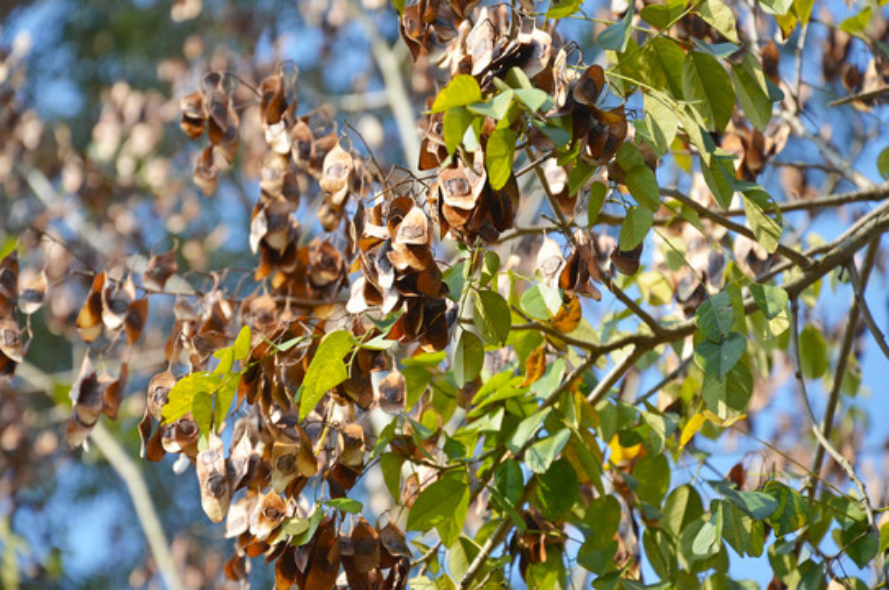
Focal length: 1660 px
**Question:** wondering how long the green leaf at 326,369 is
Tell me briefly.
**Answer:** End to end, the green leaf at 326,369 spans about 0.053 metres.

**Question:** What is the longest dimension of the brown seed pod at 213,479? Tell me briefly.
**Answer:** The longest side of the brown seed pod at 213,479 is approximately 0.052 metres.

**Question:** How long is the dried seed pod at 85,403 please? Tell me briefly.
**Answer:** From one end to the other, the dried seed pod at 85,403 is roughly 0.059 metres.

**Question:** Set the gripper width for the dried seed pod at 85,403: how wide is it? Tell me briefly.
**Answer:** To fit around the dried seed pod at 85,403, the fingers should spread 0.021 metres.

